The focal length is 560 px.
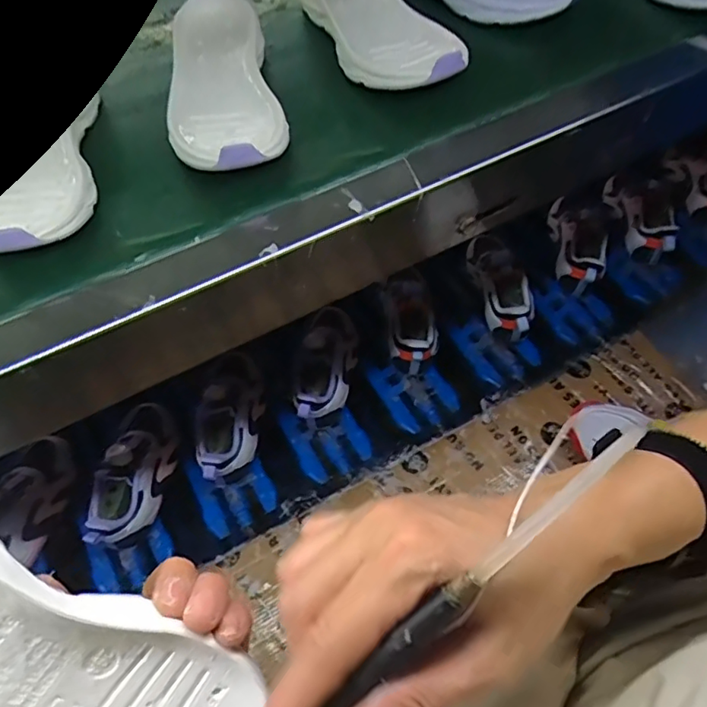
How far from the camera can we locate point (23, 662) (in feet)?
0.71

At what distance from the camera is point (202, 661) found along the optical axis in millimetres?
246

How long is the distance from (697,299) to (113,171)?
739 mm

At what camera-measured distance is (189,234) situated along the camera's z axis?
376 mm

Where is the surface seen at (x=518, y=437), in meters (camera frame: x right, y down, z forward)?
(0.201, 0.104, 0.684)

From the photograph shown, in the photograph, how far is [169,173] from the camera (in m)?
0.40

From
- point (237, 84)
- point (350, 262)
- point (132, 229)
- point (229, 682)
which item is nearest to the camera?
point (229, 682)

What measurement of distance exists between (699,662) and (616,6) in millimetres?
520

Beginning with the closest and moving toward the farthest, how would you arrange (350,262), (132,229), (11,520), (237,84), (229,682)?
(229,682)
(132,229)
(237,84)
(11,520)
(350,262)

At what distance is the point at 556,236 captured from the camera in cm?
82.8

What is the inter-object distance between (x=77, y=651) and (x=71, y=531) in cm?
48.4

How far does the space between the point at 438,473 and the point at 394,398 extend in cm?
13.3

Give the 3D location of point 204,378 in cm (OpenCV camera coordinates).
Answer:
(-19.8, 3.5, 74.5)

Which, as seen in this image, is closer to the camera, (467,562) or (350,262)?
(467,562)

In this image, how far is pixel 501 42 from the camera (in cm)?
46.8

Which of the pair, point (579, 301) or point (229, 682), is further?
point (579, 301)

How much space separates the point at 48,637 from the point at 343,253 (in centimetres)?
60.7

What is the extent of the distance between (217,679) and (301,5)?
0.50 metres

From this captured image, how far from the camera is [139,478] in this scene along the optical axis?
0.62m

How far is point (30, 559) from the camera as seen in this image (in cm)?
60.8

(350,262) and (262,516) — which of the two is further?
(350,262)

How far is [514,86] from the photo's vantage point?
47.9 cm

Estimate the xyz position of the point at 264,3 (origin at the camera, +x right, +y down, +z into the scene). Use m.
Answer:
(-0.076, -0.295, 0.486)
